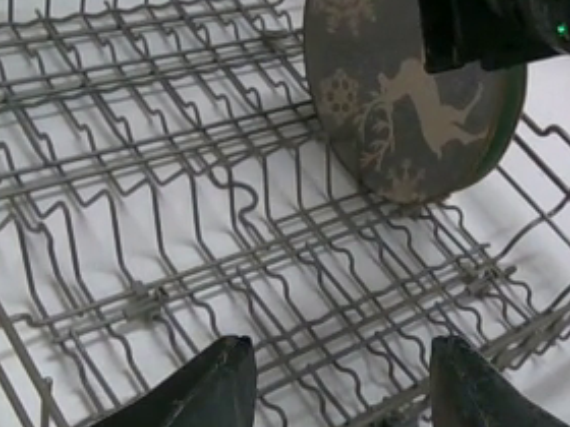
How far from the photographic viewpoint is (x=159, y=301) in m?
0.510

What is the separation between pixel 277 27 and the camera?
0.742 metres

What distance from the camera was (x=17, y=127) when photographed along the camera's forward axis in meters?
0.582

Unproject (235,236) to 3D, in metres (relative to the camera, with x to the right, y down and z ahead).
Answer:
(-0.034, 0.017, 0.566)

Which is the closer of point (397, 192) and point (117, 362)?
point (117, 362)

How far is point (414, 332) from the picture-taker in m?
0.544

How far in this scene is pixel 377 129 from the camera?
1.983ft

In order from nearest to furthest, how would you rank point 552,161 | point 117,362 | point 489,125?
point 117,362 < point 489,125 < point 552,161

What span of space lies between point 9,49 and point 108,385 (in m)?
0.296

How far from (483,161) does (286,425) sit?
21.9 centimetres

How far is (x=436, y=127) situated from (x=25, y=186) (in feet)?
0.918

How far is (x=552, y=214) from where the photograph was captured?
63.3 centimetres

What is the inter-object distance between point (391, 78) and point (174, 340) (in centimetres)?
24.6

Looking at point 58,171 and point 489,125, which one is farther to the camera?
point 58,171

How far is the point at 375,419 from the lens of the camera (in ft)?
1.308

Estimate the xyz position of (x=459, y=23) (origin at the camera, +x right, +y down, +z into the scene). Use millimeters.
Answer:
(85, -93, 387)

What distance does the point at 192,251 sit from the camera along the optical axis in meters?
0.548

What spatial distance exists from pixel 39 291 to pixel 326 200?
0.724ft

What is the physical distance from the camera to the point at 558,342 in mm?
576

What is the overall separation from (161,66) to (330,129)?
5.76 inches

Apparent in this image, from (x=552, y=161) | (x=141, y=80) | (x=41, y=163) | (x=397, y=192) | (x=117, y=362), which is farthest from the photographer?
(x=552, y=161)

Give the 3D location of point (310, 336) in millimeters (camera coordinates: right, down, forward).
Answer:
(17, 81, 522)

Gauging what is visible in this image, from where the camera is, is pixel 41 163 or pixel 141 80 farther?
pixel 141 80
